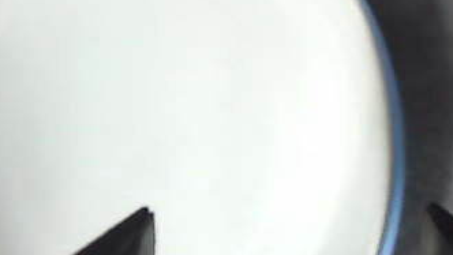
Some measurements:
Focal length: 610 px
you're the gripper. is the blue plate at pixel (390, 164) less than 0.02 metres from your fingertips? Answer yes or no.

No.

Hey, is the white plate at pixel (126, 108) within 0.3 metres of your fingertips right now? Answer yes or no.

Yes.

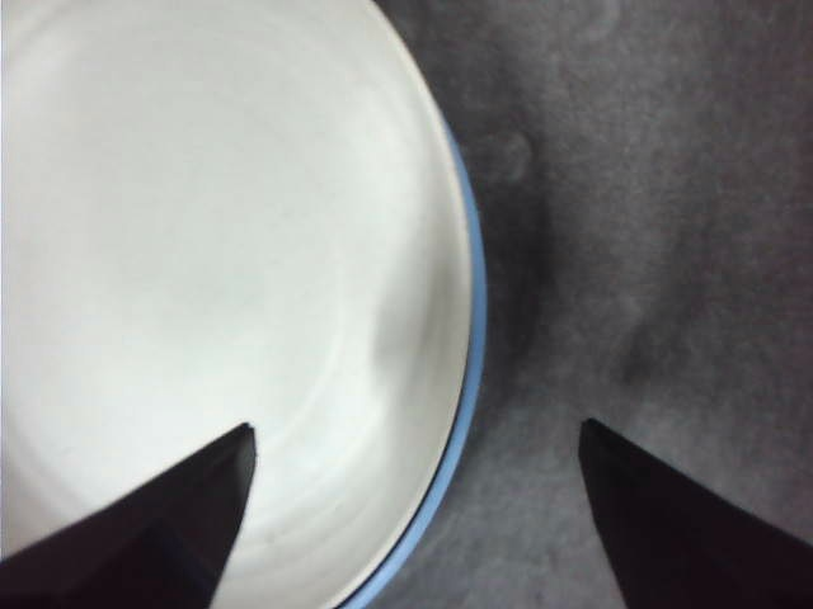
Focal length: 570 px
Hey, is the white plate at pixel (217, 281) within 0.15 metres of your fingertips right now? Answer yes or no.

Yes.

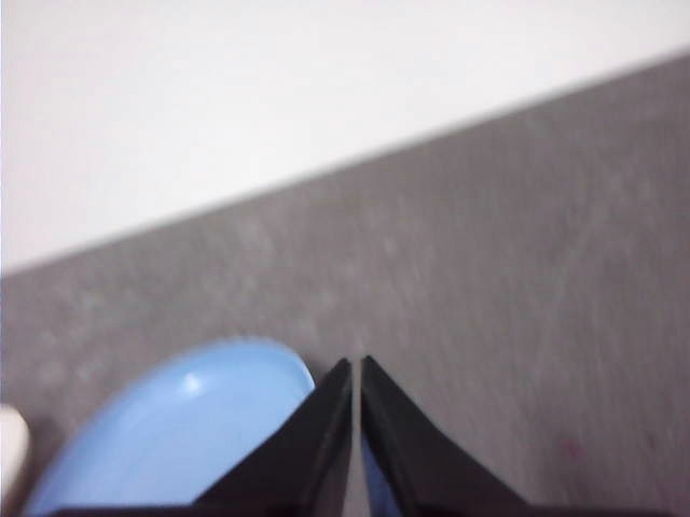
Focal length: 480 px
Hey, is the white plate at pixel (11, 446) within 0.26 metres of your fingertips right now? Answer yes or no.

No.

